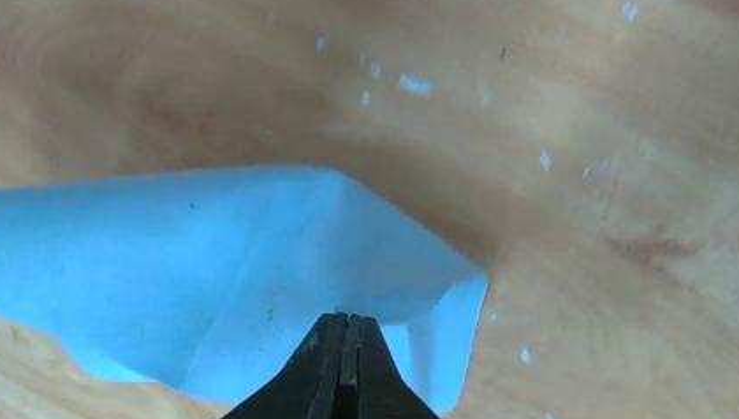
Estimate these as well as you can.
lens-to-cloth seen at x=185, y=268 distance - 15.8 centimetres
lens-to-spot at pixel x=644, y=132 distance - 18.5 centimetres
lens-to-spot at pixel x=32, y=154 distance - 22.4 centimetres
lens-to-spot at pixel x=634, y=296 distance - 19.6 centimetres
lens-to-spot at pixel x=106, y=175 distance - 22.1 centimetres
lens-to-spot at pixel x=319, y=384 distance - 10.4 centimetres
